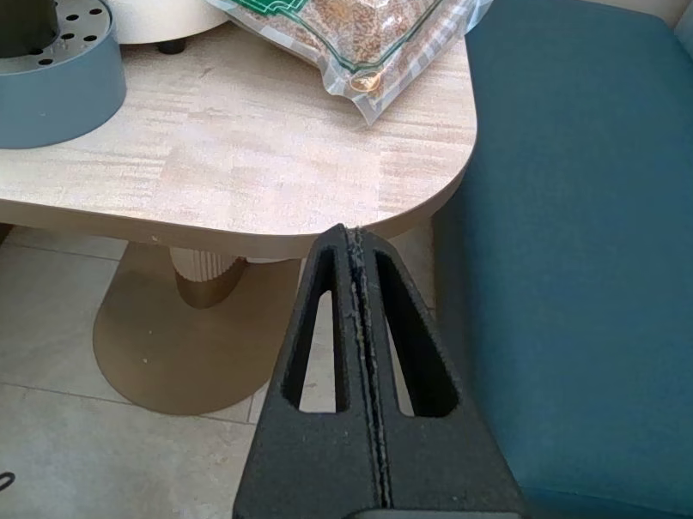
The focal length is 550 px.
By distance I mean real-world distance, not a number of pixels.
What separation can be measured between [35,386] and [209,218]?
0.816 metres

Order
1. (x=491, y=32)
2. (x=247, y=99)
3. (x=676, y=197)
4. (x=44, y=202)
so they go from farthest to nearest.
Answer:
(x=491, y=32) > (x=676, y=197) > (x=247, y=99) > (x=44, y=202)

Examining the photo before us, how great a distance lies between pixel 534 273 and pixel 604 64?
1.931 ft

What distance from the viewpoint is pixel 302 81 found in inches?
15.43

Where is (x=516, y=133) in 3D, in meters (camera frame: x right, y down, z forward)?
(0.269, -0.202, 0.918)

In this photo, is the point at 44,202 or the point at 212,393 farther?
the point at 212,393

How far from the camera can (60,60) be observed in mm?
301

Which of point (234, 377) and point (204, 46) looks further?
point (234, 377)

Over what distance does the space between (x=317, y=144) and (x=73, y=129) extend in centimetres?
14.9

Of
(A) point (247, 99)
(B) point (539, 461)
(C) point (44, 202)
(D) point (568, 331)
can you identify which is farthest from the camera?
(D) point (568, 331)

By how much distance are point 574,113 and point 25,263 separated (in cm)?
108.5

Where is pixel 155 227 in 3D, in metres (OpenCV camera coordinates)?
(-0.107, -0.017, 0.297)

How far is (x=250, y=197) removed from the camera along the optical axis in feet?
1.024

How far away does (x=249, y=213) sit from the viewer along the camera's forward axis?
1.005 ft

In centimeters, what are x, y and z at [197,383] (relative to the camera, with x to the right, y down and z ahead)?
(-26.7, 22.1, 95.5)

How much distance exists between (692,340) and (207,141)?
0.621 metres

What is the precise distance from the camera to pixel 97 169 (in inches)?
12.20

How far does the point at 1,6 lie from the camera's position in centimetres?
28.2

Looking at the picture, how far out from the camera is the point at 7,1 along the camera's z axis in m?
0.283

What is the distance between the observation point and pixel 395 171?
1.104 ft

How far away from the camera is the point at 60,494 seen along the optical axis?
0.810 m

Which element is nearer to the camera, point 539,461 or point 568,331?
point 539,461

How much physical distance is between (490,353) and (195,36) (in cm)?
45.8
